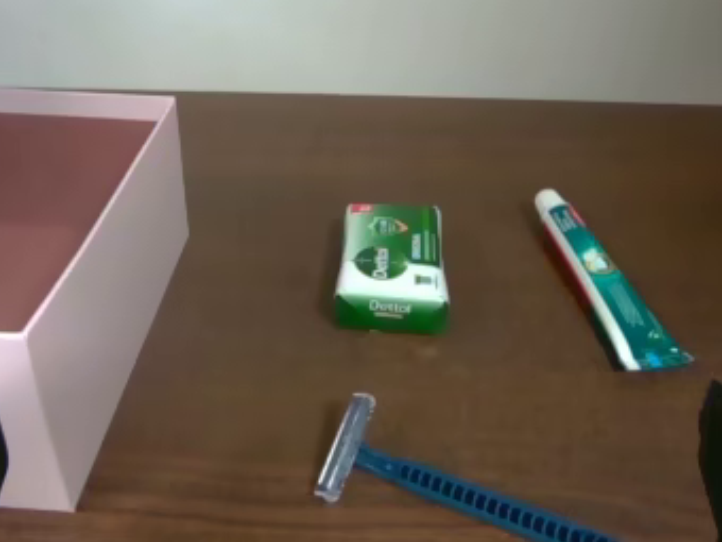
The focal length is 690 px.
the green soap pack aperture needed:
5.2 cm
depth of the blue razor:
27.1 cm
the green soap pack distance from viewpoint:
34.7 cm
